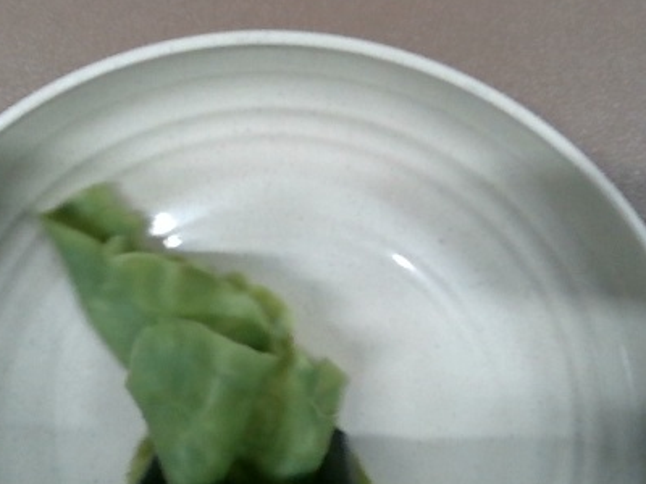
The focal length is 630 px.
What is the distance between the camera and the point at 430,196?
150 millimetres

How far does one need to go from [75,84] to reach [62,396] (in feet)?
0.255

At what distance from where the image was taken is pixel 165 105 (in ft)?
0.451

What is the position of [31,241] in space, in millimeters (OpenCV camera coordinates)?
(-69, 0, 145)

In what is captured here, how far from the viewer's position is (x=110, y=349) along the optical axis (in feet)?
0.477

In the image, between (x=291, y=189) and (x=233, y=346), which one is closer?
(x=233, y=346)

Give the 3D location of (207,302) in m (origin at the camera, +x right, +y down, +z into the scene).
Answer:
(-0.025, 0.013, 0.136)

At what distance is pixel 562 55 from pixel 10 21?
137mm

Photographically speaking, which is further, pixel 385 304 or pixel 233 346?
pixel 385 304

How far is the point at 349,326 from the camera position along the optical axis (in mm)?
156

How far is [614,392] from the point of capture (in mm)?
153

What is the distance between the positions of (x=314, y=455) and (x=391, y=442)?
33 mm

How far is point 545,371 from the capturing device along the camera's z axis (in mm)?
156

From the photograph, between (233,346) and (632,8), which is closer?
(233,346)

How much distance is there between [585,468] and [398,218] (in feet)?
0.256

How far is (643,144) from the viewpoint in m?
0.159

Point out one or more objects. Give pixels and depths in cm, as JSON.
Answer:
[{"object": "beige plate", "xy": [577, 388], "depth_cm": 15.6}]

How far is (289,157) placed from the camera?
0.487 feet
